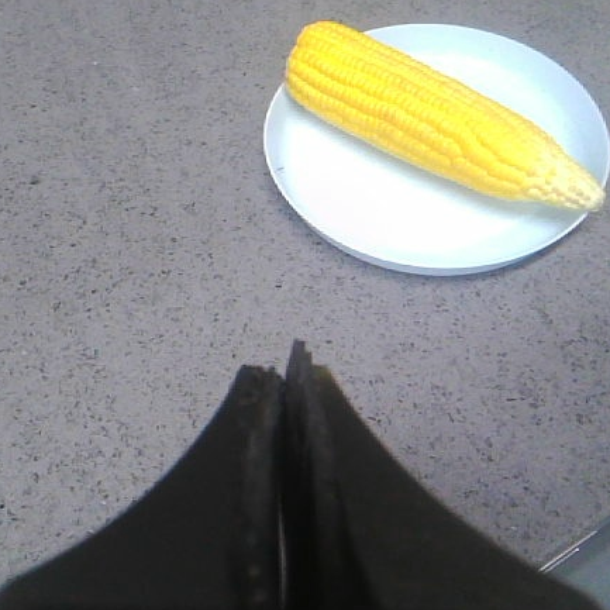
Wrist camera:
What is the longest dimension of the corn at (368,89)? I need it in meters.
approx. 0.179 m
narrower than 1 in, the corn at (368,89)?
no
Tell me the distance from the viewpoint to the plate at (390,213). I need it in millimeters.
approx. 363 mm
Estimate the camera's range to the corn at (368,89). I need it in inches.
approx. 14.2 in
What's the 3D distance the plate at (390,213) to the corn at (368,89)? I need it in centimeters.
approx. 6.6 cm
